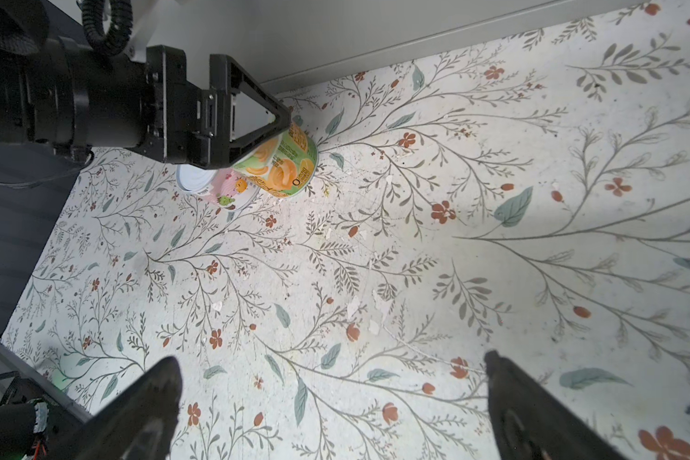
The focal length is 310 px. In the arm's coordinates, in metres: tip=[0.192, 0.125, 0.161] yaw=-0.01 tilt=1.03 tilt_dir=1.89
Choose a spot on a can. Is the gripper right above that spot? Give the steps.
Can: at (279, 164)
Where the gripper would land: (437, 370)
Gap right in the image ≈ -0.114 m
Gap up in the image ≈ 0.163 m
Image right, in the arm's axes = (cos(yaw), sin(yaw)) = (cos(-0.01), sin(-0.01)) = (1.000, -0.010)
Image up, in the arm's axes = (-sin(yaw), cos(yaw)) = (0.010, 1.000)
Move = gap right × image right + gap up × image up = -0.114 × (1.000, -0.010) + 0.163 × (0.010, 1.000) = (-0.112, 0.164) m
Target = tip + move = (0.192, 0.125) + (-0.112, 0.164) = (0.080, 0.289) m
Length of the move = √((-0.112)² + 0.164²) = 0.199 m
Lined up (within 0.02 m)? 0.199 ≥ 0.02, so no
